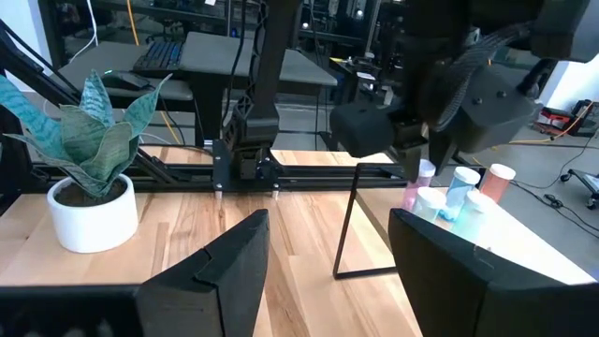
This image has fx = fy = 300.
Operator: If the gripper were lined up over the white cap near (464, 173) but meant to reach the plant, which way should it shift in the image, left or right?
Options: left | right
Robot: left
Operator: If the gripper's lateral error is its position minus the plant's, with leftward positive in the camera view, is that error negative or positive?
Options: negative | positive
Robot: negative
